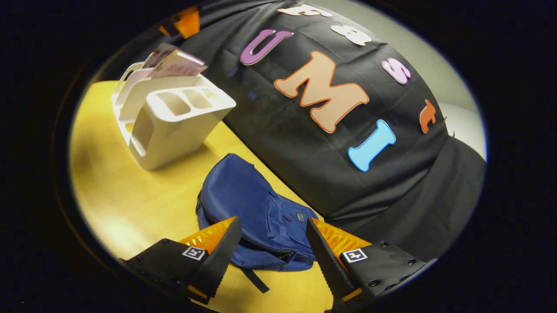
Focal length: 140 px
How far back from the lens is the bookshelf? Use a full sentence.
In this image, the depth of the bookshelf is roughly 16.7 cm.

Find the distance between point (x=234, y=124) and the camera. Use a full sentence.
The z-distance from the camera to point (x=234, y=124) is 66.3 cm.

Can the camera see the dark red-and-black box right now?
no

